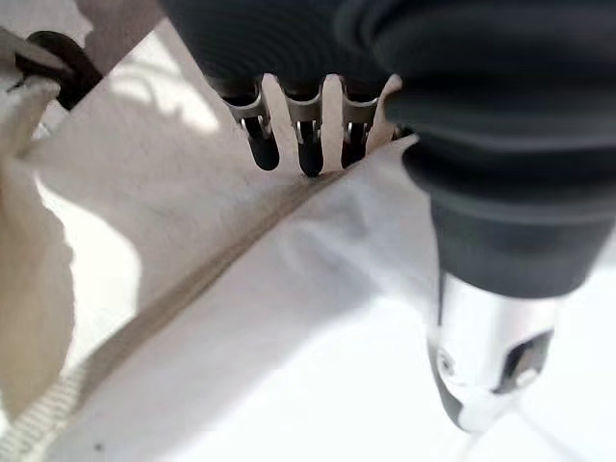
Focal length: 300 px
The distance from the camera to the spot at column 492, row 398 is 10.1 cm.
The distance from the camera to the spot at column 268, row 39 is 6.6 cm.
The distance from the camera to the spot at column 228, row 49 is 7.3 cm.
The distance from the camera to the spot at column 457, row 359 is 9.8 cm.
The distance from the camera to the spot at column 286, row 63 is 7.2 cm.
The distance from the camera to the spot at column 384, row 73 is 7.2 cm.
